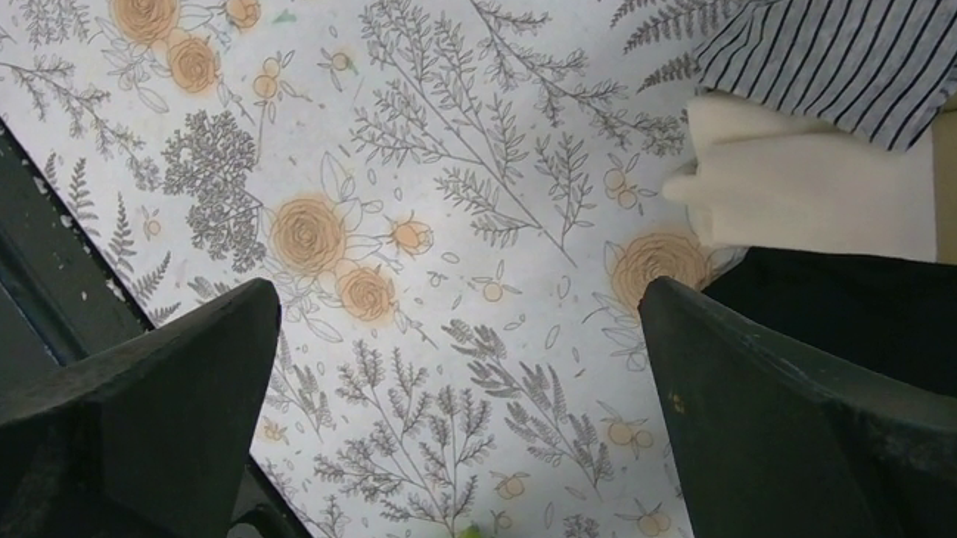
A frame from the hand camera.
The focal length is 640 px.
Operator: Work out how far left or right the black garment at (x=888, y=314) is from the claw. In centimeters, please. Number only. Count right as positive.
Robot: +14.6
Operator: Tell me whether the jaws would still fall short of the black garment once pushed 1.7 cm along their axis.
Robot: yep
